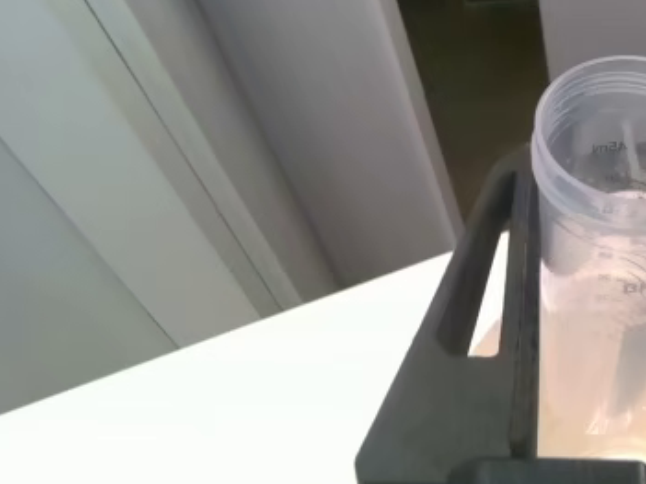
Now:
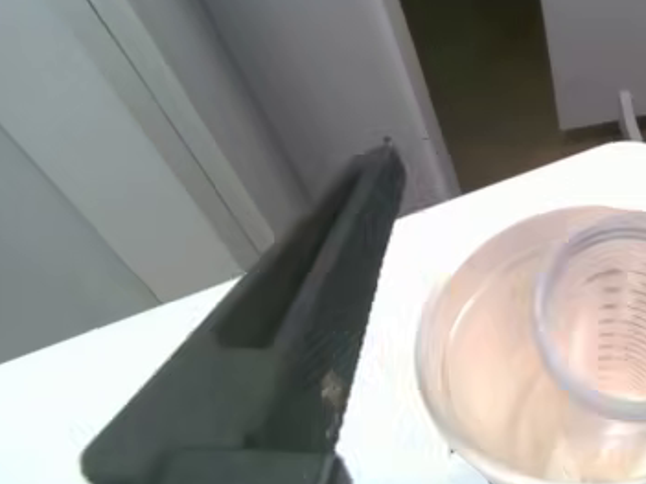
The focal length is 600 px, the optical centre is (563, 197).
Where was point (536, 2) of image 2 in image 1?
[537, 31]
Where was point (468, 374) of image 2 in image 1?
hidden
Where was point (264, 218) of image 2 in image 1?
[268, 246]
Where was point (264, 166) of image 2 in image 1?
[269, 194]
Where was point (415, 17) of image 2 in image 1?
[417, 44]
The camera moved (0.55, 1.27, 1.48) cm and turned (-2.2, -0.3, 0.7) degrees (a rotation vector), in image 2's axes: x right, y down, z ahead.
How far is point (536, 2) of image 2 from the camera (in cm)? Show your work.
In image 1: (537, 31)
Lens distortion: small
Without the rotation = (537, 31) rotated by (2.2, 0.3, -0.7) degrees = (538, 6)
Disparity in y = 6 - 2 = 4 px, too small to triangulate
Depth by eye ≈ 207.1 cm
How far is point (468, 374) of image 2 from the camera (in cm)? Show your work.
In image 1: hidden, so can't triangulate
Depth by eye ≈ 12.5 cm
